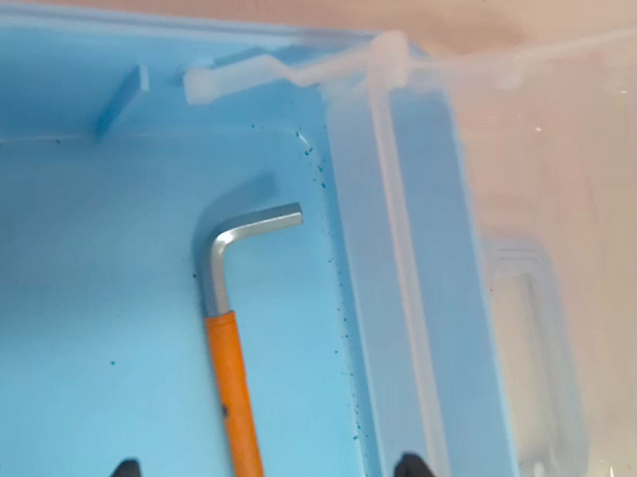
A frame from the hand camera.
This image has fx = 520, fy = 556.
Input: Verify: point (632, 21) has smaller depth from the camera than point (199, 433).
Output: No
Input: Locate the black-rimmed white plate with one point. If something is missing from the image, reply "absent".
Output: absent
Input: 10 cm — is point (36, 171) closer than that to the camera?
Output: No
